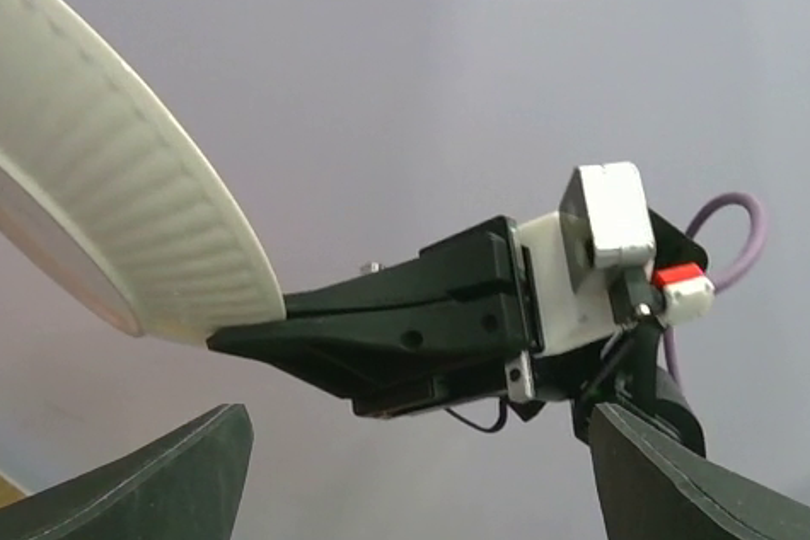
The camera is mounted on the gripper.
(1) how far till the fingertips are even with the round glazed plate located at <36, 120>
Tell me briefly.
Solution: Still 0.100 meters.
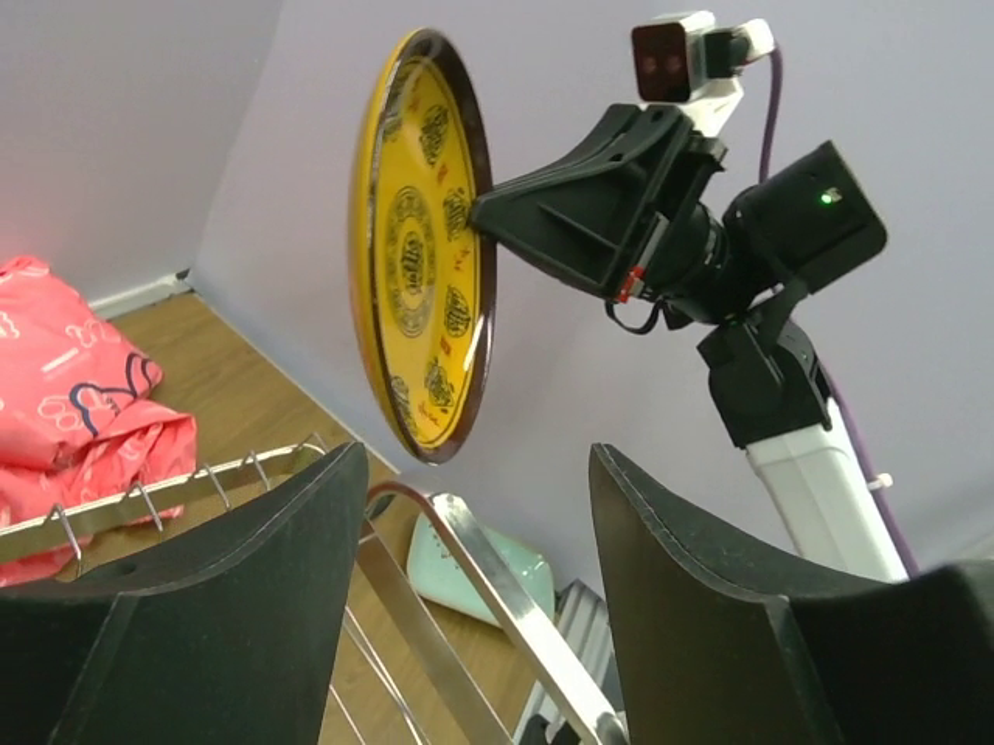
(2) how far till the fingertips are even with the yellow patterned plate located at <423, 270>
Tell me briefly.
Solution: Still 0.105 meters.
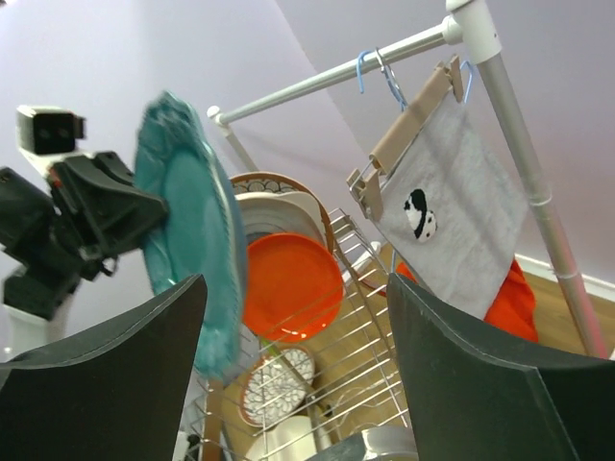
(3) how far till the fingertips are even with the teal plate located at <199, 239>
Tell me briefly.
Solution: Still 0.102 meters.
